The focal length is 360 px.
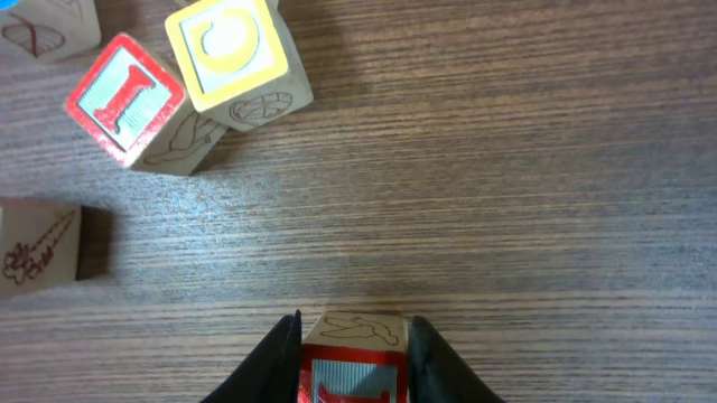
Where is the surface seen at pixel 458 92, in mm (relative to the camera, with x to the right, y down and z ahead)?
(35, -36, 122)

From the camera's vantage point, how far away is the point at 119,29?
0.450 feet

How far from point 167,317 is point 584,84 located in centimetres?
16.7

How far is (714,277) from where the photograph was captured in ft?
0.368

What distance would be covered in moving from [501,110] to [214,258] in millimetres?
113

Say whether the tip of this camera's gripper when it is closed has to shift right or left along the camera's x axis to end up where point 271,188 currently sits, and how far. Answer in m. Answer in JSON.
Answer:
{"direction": "left", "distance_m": 0.030}

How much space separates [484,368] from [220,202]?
109 mm

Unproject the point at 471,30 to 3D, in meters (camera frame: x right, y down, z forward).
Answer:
(0.039, -0.057, 0.122)

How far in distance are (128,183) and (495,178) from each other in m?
0.134

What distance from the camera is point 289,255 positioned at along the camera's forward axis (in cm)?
12.9

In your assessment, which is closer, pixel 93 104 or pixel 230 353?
pixel 93 104

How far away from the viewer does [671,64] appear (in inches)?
4.49

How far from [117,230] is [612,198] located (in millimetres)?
176

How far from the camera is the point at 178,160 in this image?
4.74 inches

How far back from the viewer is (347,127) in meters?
0.127

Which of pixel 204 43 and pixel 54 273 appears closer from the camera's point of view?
pixel 204 43

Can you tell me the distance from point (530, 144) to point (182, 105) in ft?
0.355

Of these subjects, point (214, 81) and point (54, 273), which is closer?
point (214, 81)

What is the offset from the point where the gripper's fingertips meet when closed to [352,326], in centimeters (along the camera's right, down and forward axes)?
(-0.1, 0.2, 1.2)

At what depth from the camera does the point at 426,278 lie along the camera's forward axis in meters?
0.123

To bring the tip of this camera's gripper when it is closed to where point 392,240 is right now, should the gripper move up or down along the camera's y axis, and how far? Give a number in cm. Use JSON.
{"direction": "up", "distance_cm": 2.1}

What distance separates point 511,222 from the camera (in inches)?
4.72

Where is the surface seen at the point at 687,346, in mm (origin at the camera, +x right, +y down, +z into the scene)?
(104, 46, 113)

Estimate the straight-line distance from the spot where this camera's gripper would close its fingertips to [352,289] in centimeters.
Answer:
3.2

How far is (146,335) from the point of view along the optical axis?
13.6 centimetres
